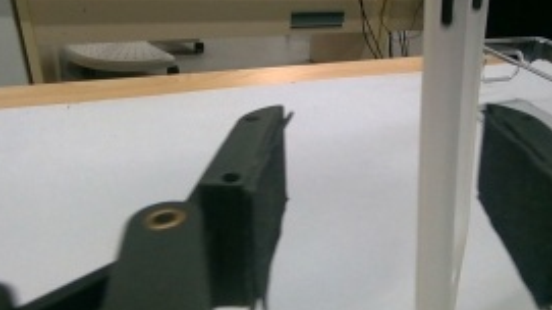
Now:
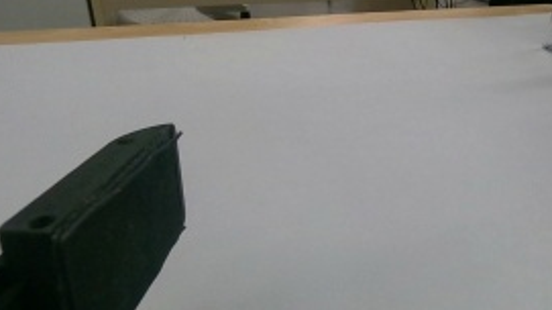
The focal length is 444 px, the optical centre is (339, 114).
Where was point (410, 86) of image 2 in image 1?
[308, 165]
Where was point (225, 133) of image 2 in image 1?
[73, 240]
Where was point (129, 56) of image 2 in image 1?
out of view
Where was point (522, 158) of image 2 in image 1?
[410, 258]
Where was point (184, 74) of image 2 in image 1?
[51, 156]
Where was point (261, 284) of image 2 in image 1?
out of view
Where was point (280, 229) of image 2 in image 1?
out of view
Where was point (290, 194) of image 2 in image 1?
out of view
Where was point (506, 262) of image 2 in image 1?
out of view
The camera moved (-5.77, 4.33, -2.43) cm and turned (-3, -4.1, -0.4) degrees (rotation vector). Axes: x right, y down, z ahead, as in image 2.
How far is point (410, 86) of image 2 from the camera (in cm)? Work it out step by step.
Same point in image 1: (308, 165)
Lens distortion: small
With the camera's turn undone = (308, 165) rotated by (3, 4.1, 0.4) degrees = (340, 141)
Parallax in x = 340 - 410 = -70 px
Pixels from centre = 340 - 339 = 1 px
Depth = (focal length * move right - pixels from centre * move ahead) / parallax = (444 * (-5.77) - 1 * (-2.43)) / (-70) = (-2561.88 - (-2.43)) / (-70) = -2559.45 / (-70) = 36.6 cm
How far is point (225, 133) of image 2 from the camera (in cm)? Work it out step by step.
Same point in image 1: (73, 240)
Lens distortion: small
With the camera's turn undone = (73, 240) rotated by (3, 4.1, 0.4) degrees = (117, 209)
Parallax in x = 117 - 225 = -108 px
Pixels from centre = 117 - 339 = -222 px
Depth = (focal length * move right - pixels from centre * move ahead) / parallax = (444 * (-5.77) - (-222) * (-2.43)) / (-108) = (-2561.88 - 539.46) / (-108) = -3101.34 / (-108) = 28.7 cm
